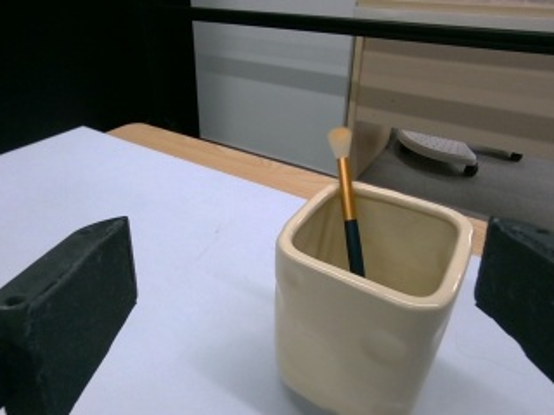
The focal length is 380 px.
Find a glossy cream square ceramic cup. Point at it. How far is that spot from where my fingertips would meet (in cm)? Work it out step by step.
Where the fingertips would meet: at (302, 229), depth ~ 11.2 cm
Glossy cream square ceramic cup: at (366, 303), depth ~ 15.2 cm
Ahead = object depth - fingertip depth = 15.2 - 11.2 = 4.0 cm
Right of the fingertips ~ 2.9 cm
Down from the fingertips ~ 3.3 cm
Total distance = sqrt(ahead**2 + right**2 + down**2) = sqrt(4.0**2 + 2.9**2 + 3.3**2) = 5.9 cm
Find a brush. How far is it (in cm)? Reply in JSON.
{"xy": [348, 208], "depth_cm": 20.9}
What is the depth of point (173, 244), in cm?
34.4
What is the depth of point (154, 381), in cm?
23.0
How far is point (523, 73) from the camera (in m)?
1.091
